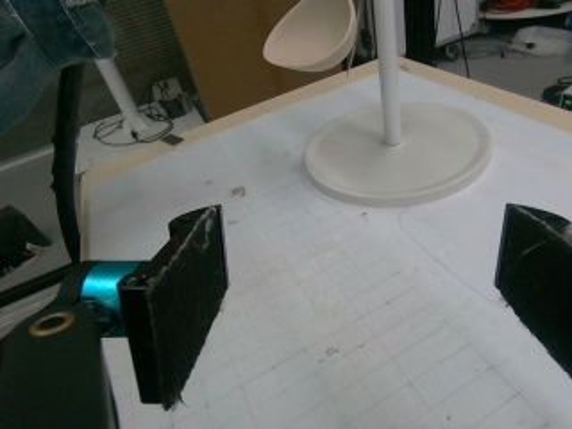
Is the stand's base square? No, it's round.
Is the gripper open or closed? The gripper is open, with a wide gap between its jaws.
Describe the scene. Two black gripper jaws reach over a white tabletop marked with a faint grid. A white stand with a round base and an upright pole is near the far edge, with a pale, scoop-shaped piece beside the pole. Behind the table are cables, a brown panel and some blue denim at the upper left.
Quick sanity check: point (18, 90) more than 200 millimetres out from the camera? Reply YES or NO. YES
